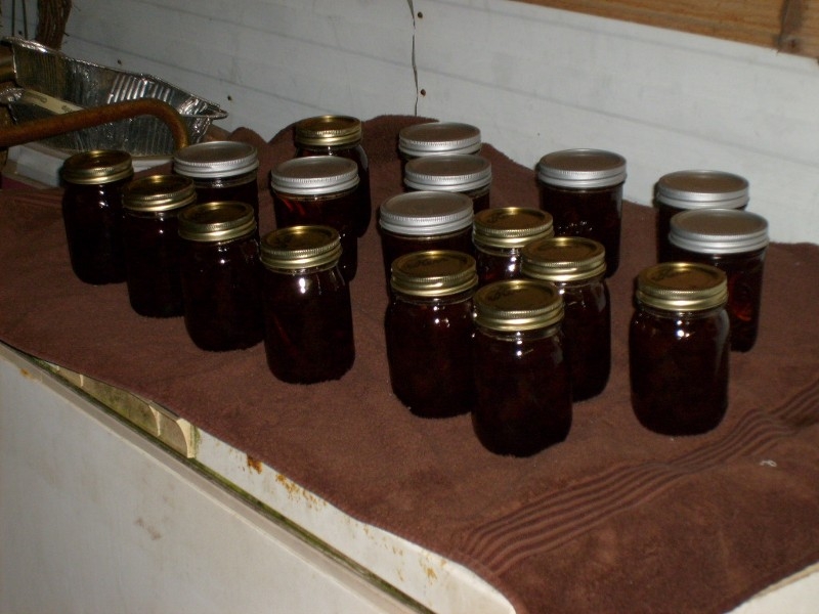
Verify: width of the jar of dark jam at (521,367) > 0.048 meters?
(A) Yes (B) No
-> A
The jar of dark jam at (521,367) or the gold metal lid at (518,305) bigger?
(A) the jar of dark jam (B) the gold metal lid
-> A
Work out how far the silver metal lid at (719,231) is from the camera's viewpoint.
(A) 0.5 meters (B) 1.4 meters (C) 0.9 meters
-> B
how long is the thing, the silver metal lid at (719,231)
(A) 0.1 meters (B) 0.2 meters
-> A
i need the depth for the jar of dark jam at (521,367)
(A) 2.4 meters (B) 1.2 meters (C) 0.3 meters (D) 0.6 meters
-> B
